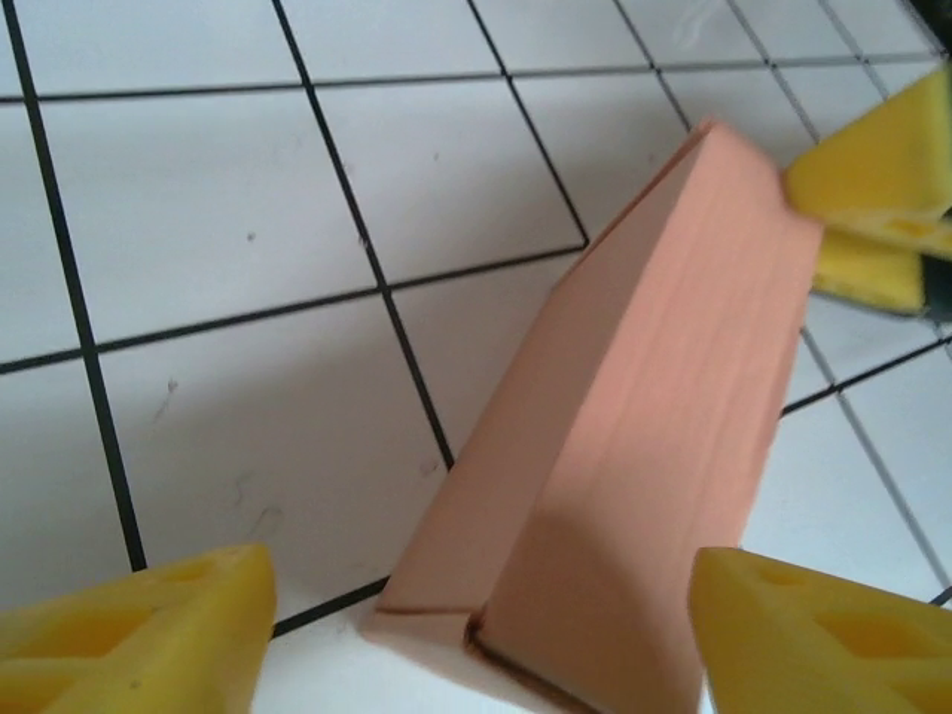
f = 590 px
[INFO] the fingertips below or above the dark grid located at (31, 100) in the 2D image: below
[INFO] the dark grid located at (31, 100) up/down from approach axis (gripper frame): 6.3 cm up
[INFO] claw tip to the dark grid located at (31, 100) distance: 23.4 cm
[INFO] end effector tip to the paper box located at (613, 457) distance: 3.6 cm
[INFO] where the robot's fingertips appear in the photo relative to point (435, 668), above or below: above
